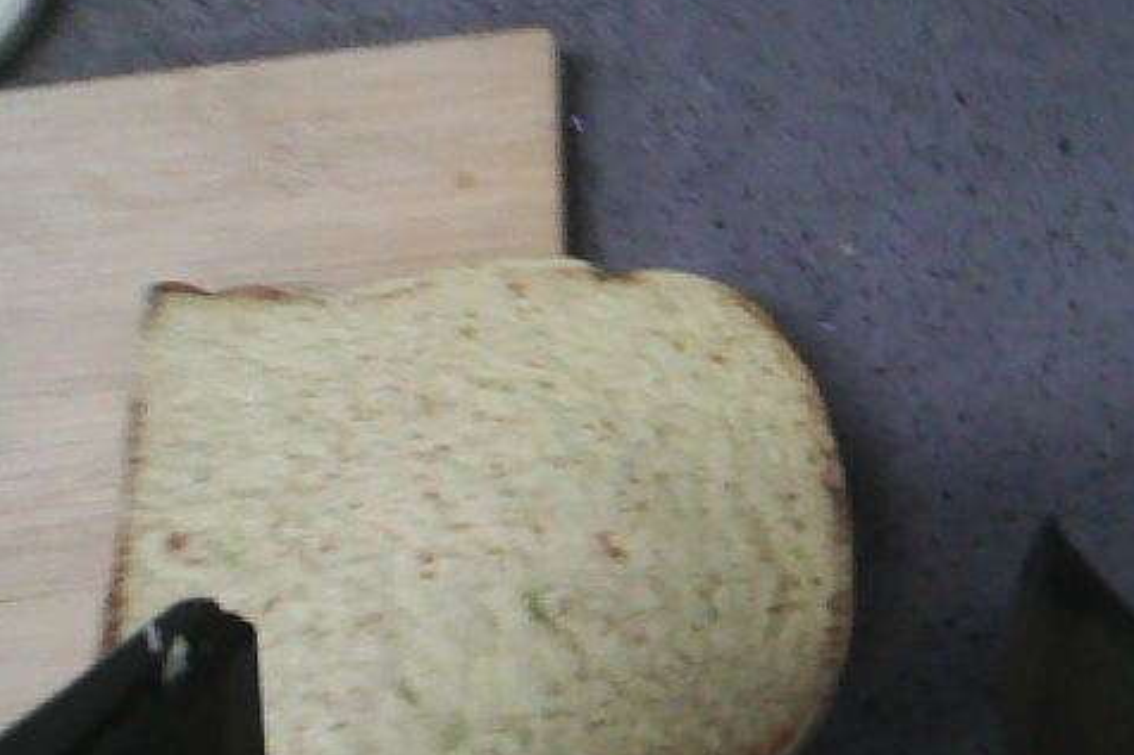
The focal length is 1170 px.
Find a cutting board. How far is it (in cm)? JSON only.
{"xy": [13, 220], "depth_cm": 28.4}
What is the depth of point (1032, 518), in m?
0.253
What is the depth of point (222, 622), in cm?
10.7
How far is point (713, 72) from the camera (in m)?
0.303
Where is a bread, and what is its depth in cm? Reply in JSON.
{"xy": [515, 506], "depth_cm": 23.1}
